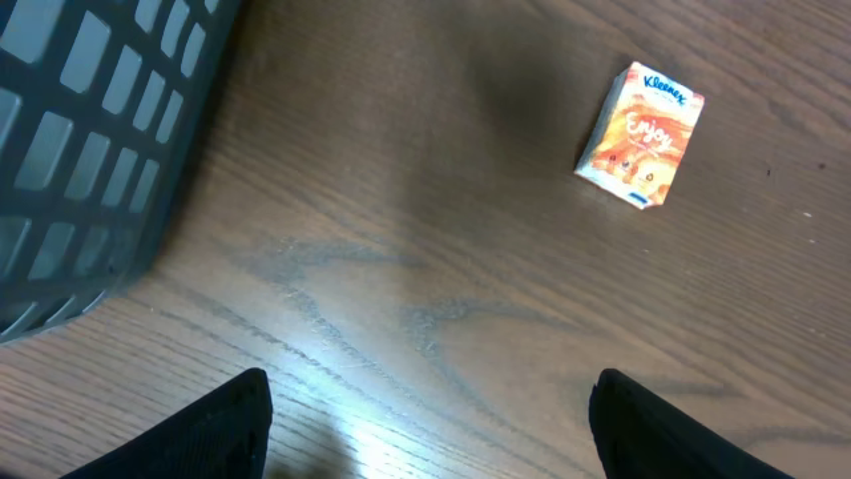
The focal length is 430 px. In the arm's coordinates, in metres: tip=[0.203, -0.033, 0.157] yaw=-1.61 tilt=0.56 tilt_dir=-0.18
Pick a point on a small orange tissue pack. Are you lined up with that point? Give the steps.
Small orange tissue pack: pixel (630, 160)
Spot straight below the gripper: (403, 322)
Gap right in the picture ≈ 0.128 m
Gap up in the picture ≈ 0.096 m
Picture right, in the arm's axes = (cos(yaw), sin(yaw)) = (cos(-1.61), sin(-1.61)) = (-0.039, -0.999)
Picture up, in the arm's axes = (-sin(yaw), cos(yaw)) = (0.999, -0.039)
Move = gap right × picture right + gap up × picture up = 0.128 × (-0.039, -0.999) + 0.096 × (0.999, -0.039) = (0.091, -0.132) m
Target = tip + move = (0.203, -0.033) + (0.091, -0.132) = (0.294, -0.165) m
Distance to move = √(0.091² + (-0.132)²) = 0.160 m
Lined up (within 0.02 m)? 0.160 ≥ 0.02, so no
